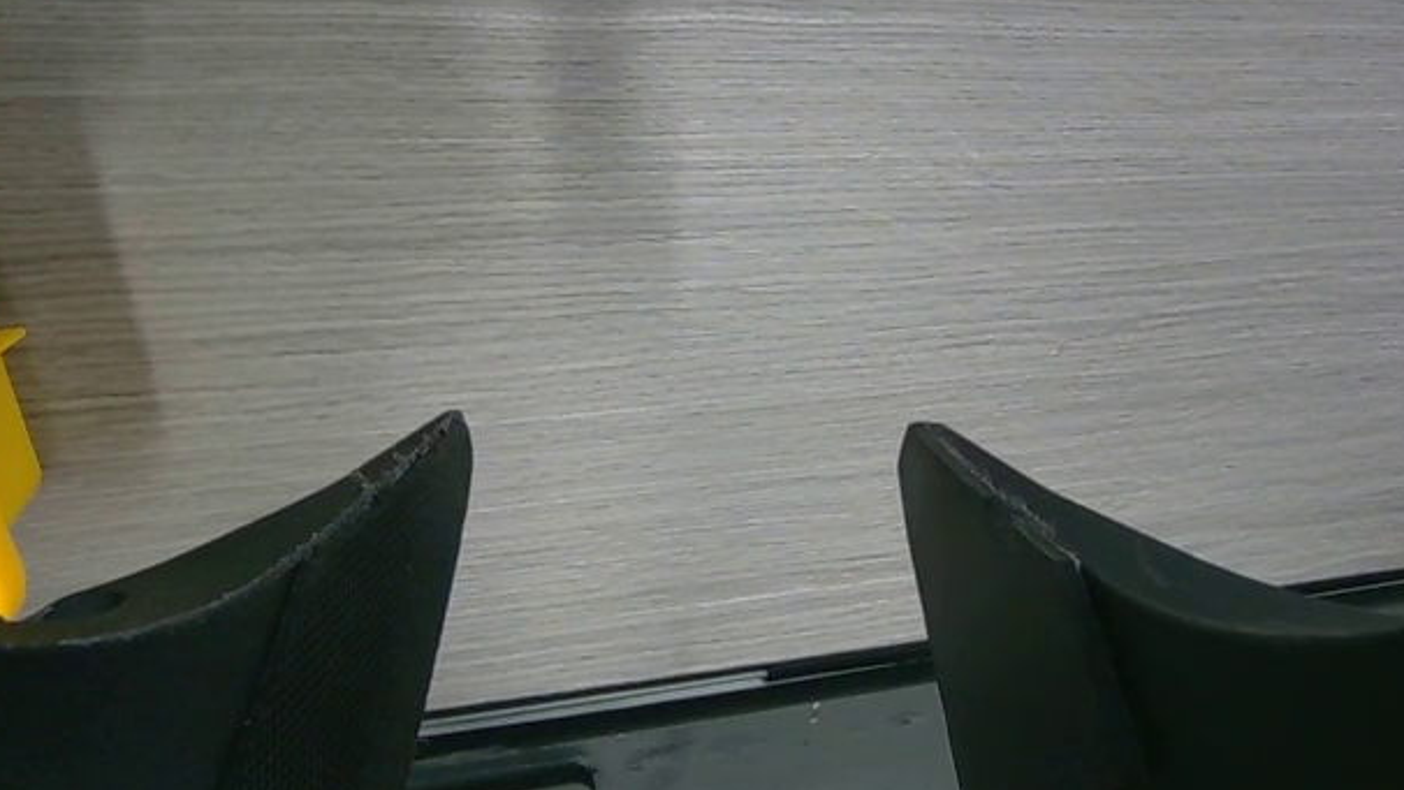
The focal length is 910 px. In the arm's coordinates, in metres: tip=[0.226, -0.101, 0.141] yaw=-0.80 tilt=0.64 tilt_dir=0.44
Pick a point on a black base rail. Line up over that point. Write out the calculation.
Black base rail: at (735, 772)
Going straight down, the gripper lands at: (591, 269)
Offset right in the image: about 0.050 m
Offset up in the image: about -0.197 m
Image right, in the arm's axes = (cos(yaw), sin(yaw)) = (cos(-0.80), sin(-0.80)) = (0.697, -0.717)
Image up, in the arm's axes = (-sin(yaw), cos(yaw)) = (0.717, 0.697)
Move = offset right * image right + offset up * image up = 0.050 * (0.697, -0.717) + (-0.197) * (0.717, 0.697) = (-0.106, -0.173) m
Target = tip + move = (0.226, -0.101) + (-0.106, -0.173) = (0.120, -0.274) m
Length of the move = sqrt((-0.106)^2 + (-0.173)^2) = 0.203 m
Lined up already (within 0.02 m)? 0.203 >= 0.02, so no
